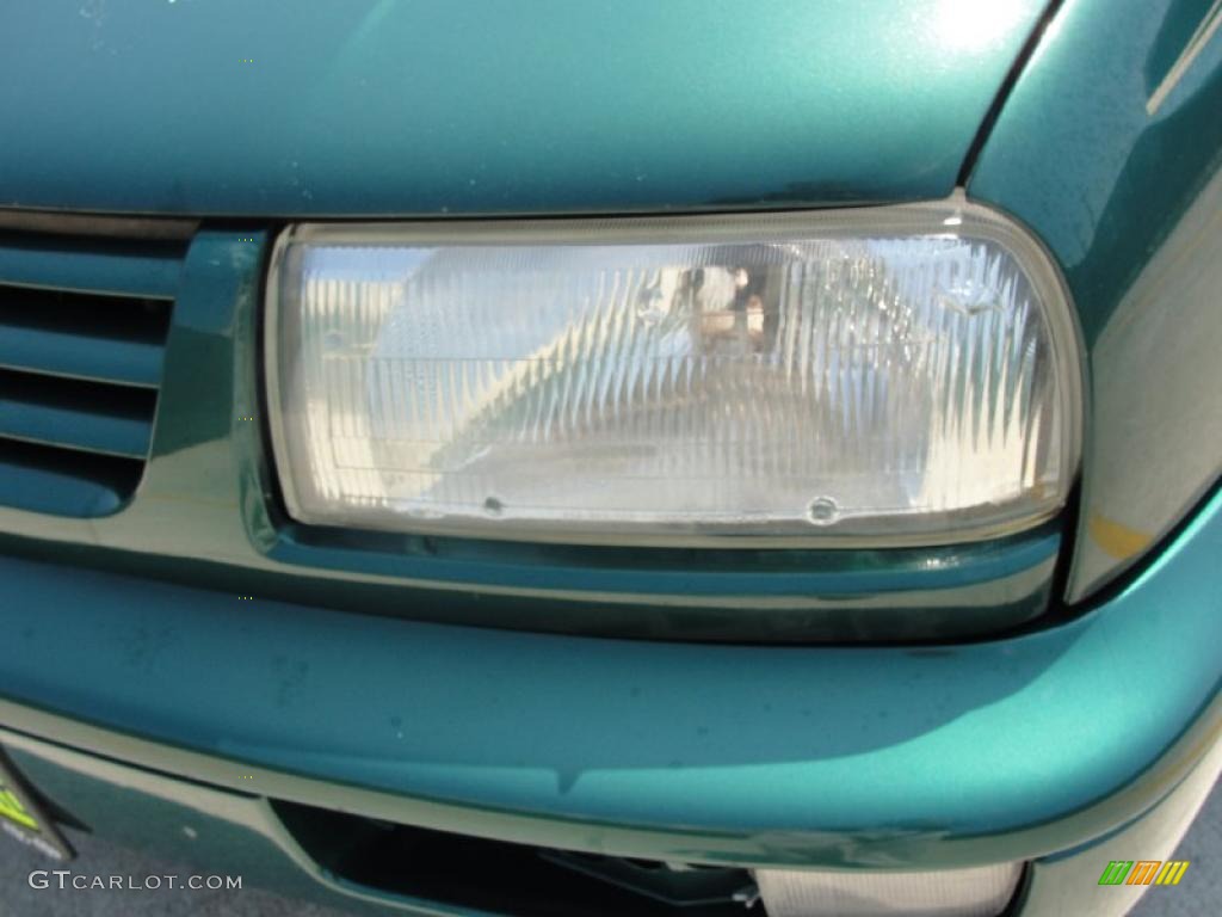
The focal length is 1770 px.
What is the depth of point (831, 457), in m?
0.762
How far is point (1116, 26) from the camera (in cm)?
72.7
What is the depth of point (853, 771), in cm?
75.2
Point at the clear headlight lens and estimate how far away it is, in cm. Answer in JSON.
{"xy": [676, 379], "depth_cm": 76.3}
